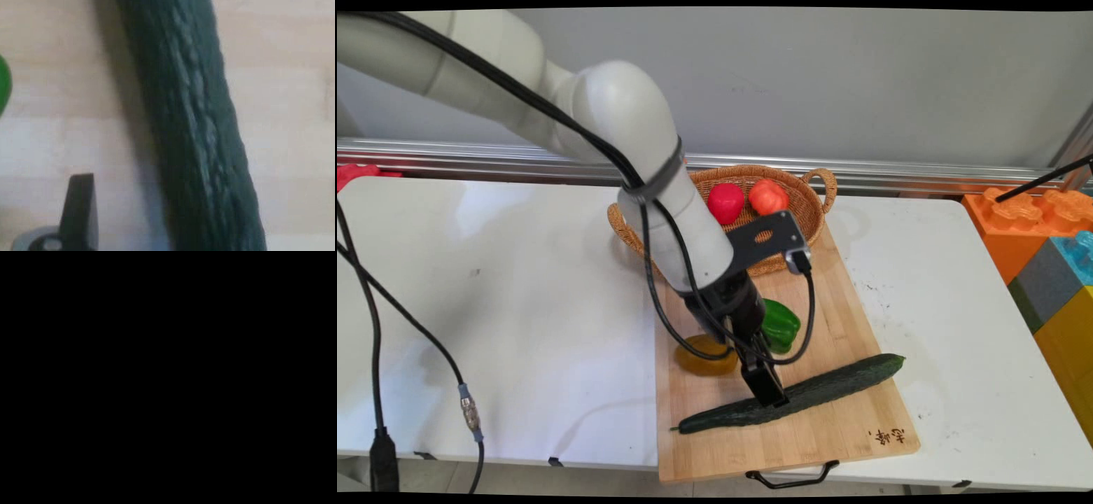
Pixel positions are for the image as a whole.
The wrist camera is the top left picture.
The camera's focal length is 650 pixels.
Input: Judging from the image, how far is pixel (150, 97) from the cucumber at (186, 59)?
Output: 22mm
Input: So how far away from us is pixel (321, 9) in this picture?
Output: 300mm
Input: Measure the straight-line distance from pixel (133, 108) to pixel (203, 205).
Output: 54mm
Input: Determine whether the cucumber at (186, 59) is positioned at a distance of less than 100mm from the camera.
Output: no
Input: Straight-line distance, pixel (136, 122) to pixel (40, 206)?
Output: 52mm
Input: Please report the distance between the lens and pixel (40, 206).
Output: 254mm
